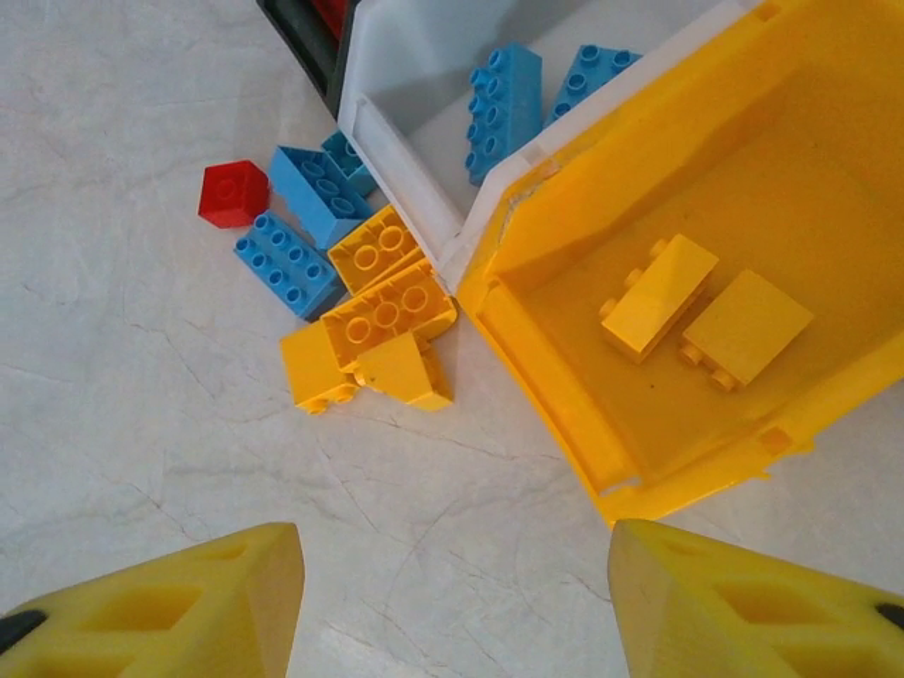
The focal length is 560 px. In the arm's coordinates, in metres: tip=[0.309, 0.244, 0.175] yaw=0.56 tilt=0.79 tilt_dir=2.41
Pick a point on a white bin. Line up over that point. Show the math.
White bin: pixel (415, 50)
Going straight down, the gripper lands at: (555, 524)
Offset right in the image: about -0.046 m
Offset up in the image: about 0.219 m
Image right, in the arm's axes = (cos(yaw), sin(yaw)) = (cos(0.56), sin(0.56)) = (0.847, 0.531)
Image up, in the arm's axes = (-sin(yaw), cos(yaw)) = (-0.531, 0.847)
Move = offset right * image right + offset up * image up = -0.046 * (0.847, 0.531) + 0.219 * (-0.531, 0.847) = (-0.155, 0.161) m
Target = tip + move = (0.309, 0.244) + (-0.155, 0.161) = (0.154, 0.405) m
Distance to move = sqrt((-0.155)^2 + 0.161^2) = 0.223 m
Lined up before moving (within 0.02 m)? 0.223 >= 0.02, so no
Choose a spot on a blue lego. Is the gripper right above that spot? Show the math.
Blue lego: pixel (506, 105)
Going straight down, the gripper lands at: (555, 524)
Offset right in the image: about -0.006 m
Offset up in the image: about 0.189 m
Image right, in the arm's axes = (cos(yaw), sin(yaw)) = (cos(0.56), sin(0.56)) = (0.847, 0.531)
Image up, in the arm's axes = (-sin(yaw), cos(yaw)) = (-0.531, 0.847)
Move = offset right * image right + offset up * image up = -0.006 * (0.847, 0.531) + 0.189 * (-0.531, 0.847) = (-0.105, 0.157) m
Target = tip + move = (0.309, 0.244) + (-0.105, 0.157) = (0.204, 0.401) m
Distance to move = sqrt((-0.105)^2 + 0.157^2) = 0.189 m
Lined up (within 0.02 m)? 0.189 >= 0.02, so no
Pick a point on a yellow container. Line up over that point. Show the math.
Yellow container: pixel (760, 151)
Going straight down, the gripper lands at: (555, 524)
Offset right in the image: about 0.105 m
Offset up in the image: about 0.160 m
Image right, in the arm's axes = (cos(yaw), sin(yaw)) = (cos(0.56), sin(0.56)) = (0.847, 0.531)
Image up, in the arm's axes = (-sin(yaw), cos(yaw)) = (-0.531, 0.847)
Move = offset right * image right + offset up * image up = 0.105 * (0.847, 0.531) + 0.160 * (-0.531, 0.847) = (0.004, 0.191) m
Target = tip + move = (0.309, 0.244) + (0.004, 0.191) = (0.313, 0.435) m
Distance to move = sqrt(0.004^2 + 0.191^2) = 0.191 m
Lined up before moving (within 0.02 m)? 0.191 >= 0.02, so no
